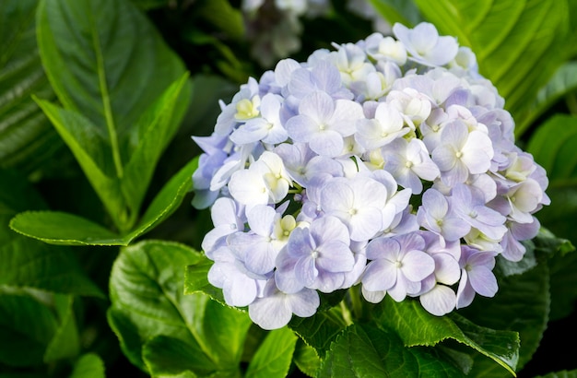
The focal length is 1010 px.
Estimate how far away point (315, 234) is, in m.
0.49
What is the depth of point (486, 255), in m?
0.50
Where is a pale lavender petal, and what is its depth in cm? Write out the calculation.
Pixel: (271, 312)
Opposite edges: (249, 315), (288, 308)
Apparent size = sqrt((288 - 249)^2 + (315 - 308)^2) = 40 px
Actual size ≈ 2.0 cm
Depth = focal length * actual size / apparent size = 1010 * 2.0 / 40 = 50.5 cm
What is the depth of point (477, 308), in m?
0.62
